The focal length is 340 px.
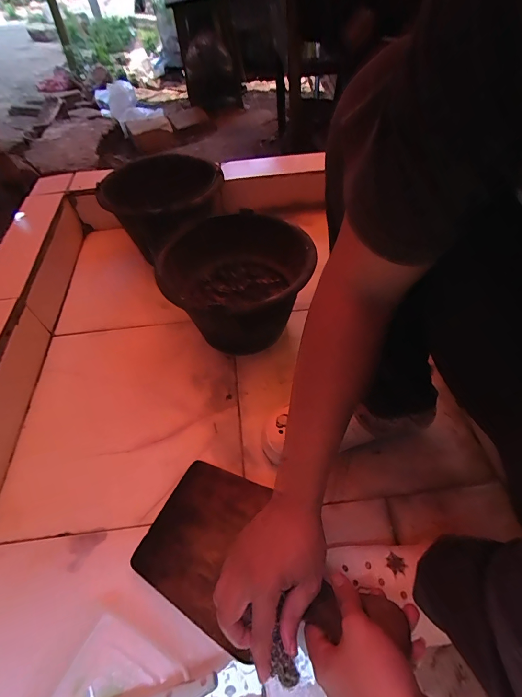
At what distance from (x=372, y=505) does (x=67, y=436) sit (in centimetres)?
51.0

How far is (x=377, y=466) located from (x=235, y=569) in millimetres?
299

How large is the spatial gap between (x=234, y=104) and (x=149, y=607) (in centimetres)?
211.7

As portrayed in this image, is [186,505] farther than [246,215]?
No

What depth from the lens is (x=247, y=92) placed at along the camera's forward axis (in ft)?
6.112

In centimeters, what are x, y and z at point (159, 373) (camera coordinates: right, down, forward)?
(-19.9, 4.8, 67.1)

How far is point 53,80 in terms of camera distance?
5.526ft

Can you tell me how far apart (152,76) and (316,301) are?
234.4 cm

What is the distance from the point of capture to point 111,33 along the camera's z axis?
6.309 feet

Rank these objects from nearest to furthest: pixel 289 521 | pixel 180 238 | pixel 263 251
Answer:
pixel 289 521 → pixel 180 238 → pixel 263 251

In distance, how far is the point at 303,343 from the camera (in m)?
0.361

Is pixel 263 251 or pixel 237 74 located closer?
pixel 263 251

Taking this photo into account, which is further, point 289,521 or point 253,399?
point 253,399

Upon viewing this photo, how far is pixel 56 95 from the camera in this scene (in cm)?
158.3

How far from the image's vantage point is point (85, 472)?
1.817 ft

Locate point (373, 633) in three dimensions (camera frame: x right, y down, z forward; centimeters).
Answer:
(9.2, 23.2, 28.0)

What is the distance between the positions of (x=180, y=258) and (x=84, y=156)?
3.438 feet

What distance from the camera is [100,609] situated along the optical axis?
44.6 cm

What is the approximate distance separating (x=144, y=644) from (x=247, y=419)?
0.324 metres

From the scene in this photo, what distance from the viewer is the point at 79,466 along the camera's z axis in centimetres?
55.9

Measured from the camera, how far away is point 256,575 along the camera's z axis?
1.091 ft

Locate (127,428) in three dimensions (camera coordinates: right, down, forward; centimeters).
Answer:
(-23.4, 14.1, 60.4)

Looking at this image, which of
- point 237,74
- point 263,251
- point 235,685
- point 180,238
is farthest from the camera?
point 237,74
